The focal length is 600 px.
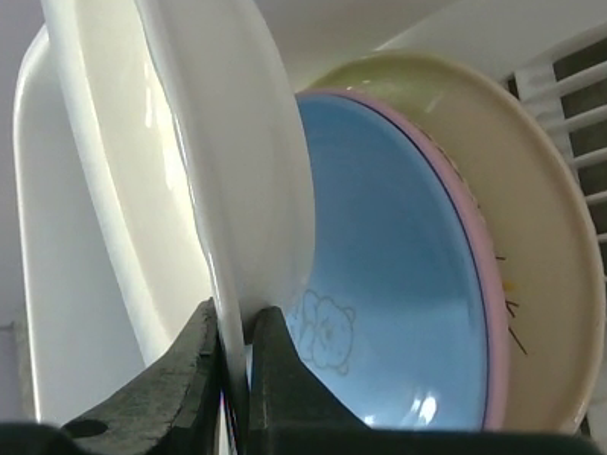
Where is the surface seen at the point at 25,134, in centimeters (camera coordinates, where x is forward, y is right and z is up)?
(30.1, -14.4, 4.8)

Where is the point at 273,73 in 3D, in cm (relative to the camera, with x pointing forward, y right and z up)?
(15.4, -0.8, 3.9)

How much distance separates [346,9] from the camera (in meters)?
0.264

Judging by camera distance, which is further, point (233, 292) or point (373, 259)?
point (373, 259)

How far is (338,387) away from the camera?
0.256 m

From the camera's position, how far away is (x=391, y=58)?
0.267 metres

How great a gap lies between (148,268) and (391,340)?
0.326ft

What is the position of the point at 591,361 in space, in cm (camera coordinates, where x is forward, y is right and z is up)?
(21.2, 9.9, -4.7)

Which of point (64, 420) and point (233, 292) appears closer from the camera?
point (233, 292)

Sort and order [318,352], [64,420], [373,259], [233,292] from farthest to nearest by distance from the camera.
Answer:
1. [64,420]
2. [318,352]
3. [373,259]
4. [233,292]

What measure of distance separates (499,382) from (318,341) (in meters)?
0.101

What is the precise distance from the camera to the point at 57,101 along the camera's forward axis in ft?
0.988

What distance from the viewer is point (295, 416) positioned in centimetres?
7.9

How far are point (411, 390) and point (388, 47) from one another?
163 mm

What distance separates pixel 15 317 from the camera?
94.2cm

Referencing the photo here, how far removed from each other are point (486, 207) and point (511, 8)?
82 mm

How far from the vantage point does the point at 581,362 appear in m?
0.215

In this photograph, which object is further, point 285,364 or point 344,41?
point 344,41

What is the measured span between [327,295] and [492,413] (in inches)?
3.82

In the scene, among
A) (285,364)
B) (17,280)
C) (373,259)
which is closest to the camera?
(285,364)

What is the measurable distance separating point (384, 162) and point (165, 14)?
11.5 cm

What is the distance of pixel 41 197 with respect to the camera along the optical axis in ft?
0.991

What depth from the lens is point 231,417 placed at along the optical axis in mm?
109
